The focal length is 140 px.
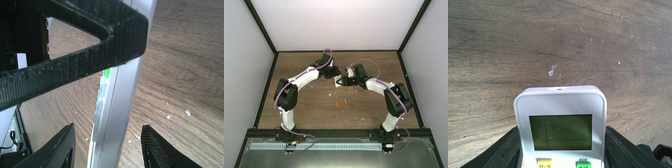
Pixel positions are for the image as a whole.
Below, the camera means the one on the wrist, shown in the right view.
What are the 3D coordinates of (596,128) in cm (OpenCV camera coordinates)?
(2.1, 2.6, 8.1)

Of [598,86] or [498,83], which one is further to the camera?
[598,86]

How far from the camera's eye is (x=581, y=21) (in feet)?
0.82

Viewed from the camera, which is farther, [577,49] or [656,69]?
[656,69]

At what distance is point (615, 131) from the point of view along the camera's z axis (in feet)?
0.27

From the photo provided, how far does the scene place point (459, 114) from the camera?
0.521 ft

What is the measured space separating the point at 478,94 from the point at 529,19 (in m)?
0.13

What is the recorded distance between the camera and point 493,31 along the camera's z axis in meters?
0.17

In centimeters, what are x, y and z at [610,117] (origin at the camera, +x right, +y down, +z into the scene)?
(10.9, 7.2, 30.4)

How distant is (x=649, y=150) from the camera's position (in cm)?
13.4

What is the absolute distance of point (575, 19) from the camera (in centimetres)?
24.4

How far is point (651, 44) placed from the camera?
1.278ft

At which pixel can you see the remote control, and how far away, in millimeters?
(560, 122), 81 millimeters

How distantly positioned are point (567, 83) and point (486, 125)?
13.7 centimetres

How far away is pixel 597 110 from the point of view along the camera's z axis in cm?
7.7

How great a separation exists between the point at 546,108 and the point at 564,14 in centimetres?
20.4

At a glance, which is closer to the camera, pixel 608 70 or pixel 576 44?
pixel 576 44

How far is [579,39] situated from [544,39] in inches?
2.76
